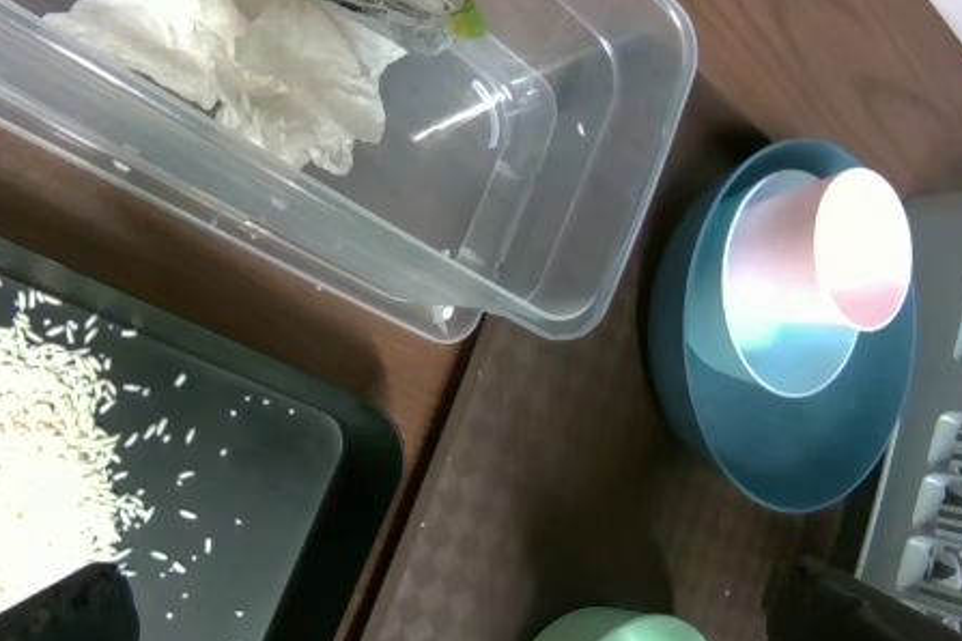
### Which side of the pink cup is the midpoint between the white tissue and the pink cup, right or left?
Left

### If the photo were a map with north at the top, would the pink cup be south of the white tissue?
Yes

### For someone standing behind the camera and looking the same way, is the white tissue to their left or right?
Left

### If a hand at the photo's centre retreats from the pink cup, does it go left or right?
Left

